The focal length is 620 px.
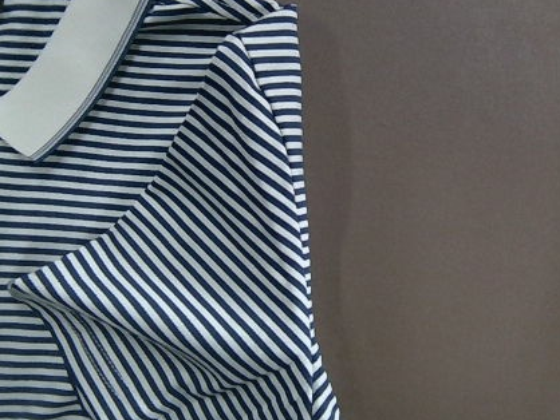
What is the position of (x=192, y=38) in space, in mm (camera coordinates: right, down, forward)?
(-44, -87, 315)

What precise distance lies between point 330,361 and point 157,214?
4.33 inches

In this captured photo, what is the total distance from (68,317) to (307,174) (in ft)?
0.445

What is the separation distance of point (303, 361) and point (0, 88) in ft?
0.695

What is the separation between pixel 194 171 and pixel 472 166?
0.427 feet

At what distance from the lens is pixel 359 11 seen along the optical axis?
0.301 meters

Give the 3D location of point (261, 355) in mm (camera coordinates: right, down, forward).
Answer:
(-8, 64, 275)

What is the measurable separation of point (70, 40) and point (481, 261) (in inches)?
9.12

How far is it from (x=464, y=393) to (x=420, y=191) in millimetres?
95

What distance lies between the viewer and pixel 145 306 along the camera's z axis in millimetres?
284

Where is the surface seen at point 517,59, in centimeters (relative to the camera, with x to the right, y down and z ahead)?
(11.1, -7.1, 28.4)

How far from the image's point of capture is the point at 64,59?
0.322 metres

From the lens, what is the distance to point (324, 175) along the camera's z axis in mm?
299

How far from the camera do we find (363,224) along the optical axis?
0.293m

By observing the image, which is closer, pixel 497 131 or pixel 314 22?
pixel 497 131

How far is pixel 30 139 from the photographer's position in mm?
319

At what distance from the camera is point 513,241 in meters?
0.279

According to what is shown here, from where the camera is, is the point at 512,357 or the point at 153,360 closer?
the point at 512,357

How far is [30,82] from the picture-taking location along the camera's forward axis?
12.87 inches

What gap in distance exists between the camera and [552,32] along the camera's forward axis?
0.926 ft
